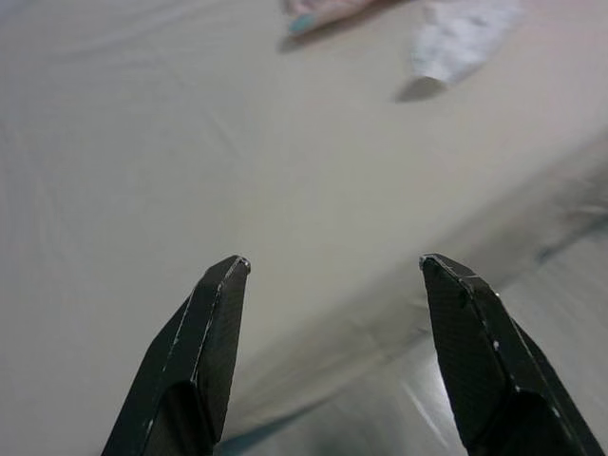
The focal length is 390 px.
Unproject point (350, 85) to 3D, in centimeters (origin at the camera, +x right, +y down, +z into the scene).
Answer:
(4.6, -16.4, 45.3)

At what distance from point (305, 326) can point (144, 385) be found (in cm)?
28.5

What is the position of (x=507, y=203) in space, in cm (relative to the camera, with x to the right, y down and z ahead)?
(18.1, -2.1, 35.9)

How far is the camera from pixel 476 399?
0.077m

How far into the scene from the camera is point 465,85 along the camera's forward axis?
1.373 ft

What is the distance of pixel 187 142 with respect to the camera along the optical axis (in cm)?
47.5

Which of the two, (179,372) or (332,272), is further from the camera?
(332,272)

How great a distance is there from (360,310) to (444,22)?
1.152 ft

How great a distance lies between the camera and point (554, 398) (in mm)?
64

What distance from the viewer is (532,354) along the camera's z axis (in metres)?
0.071

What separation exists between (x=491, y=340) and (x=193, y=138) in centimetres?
45.8

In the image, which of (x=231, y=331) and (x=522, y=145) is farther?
(x=522, y=145)

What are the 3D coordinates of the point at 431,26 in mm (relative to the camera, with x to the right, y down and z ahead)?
(142, -236, 458)

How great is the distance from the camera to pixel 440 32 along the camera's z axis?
448 millimetres

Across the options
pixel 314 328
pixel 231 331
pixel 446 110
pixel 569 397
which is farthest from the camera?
pixel 446 110

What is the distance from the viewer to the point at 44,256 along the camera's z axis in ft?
1.453

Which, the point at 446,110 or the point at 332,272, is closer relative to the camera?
the point at 332,272

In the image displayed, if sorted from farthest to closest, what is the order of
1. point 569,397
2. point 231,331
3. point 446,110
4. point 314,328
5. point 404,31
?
1. point 404,31
2. point 446,110
3. point 314,328
4. point 231,331
5. point 569,397

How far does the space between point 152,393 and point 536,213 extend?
383 millimetres

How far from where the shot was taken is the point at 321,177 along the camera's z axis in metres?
0.406

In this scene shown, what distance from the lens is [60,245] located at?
445 mm

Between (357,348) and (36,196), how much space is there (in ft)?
1.438

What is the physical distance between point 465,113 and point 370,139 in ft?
0.329
